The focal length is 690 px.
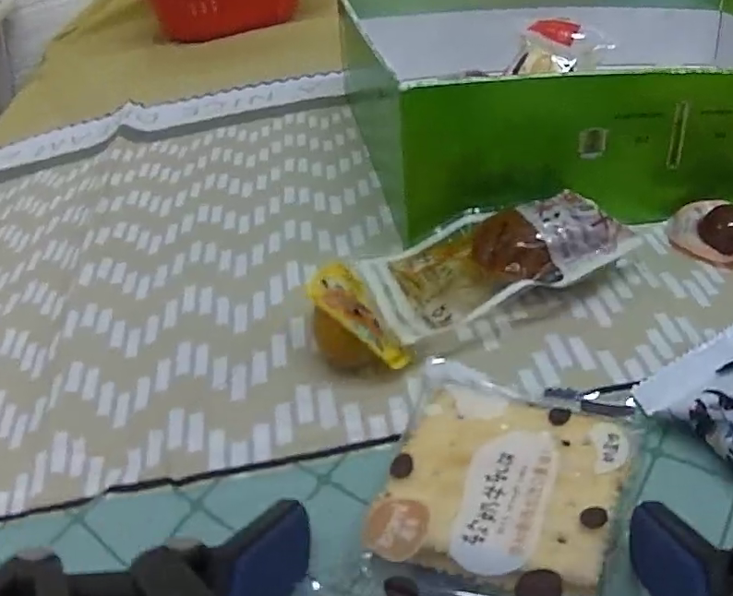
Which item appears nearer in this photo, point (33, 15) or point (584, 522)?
point (584, 522)

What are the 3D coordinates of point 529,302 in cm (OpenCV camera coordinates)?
(5.7, 0.1, 23.7)

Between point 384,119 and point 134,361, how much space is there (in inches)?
5.28

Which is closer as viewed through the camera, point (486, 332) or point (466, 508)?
point (466, 508)

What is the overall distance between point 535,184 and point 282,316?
0.11m

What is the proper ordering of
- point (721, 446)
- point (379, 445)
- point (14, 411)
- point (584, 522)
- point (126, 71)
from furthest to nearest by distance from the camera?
point (126, 71) > point (14, 411) > point (379, 445) > point (721, 446) > point (584, 522)

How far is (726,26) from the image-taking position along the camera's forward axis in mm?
421

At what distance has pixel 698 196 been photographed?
268mm

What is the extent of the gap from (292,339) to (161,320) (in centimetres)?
5.5

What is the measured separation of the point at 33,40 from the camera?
0.71 m

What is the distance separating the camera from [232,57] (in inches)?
20.82

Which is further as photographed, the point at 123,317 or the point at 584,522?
the point at 123,317

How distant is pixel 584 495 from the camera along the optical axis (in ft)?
0.49

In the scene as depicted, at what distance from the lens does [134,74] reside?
53.3 cm

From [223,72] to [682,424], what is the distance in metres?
0.43

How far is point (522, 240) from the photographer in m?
0.23

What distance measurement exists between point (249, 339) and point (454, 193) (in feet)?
0.30

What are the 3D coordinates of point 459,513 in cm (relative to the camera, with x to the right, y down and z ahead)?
(2.1, 4.9, 15.2)

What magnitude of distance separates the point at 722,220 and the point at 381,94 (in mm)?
147

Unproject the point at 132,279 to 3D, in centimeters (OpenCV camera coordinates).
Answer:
(-9.9, -0.9, 27.7)

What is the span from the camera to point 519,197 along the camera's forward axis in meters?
0.26

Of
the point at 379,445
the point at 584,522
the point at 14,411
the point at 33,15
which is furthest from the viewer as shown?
the point at 33,15

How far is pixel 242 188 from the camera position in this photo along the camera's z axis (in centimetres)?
33.4
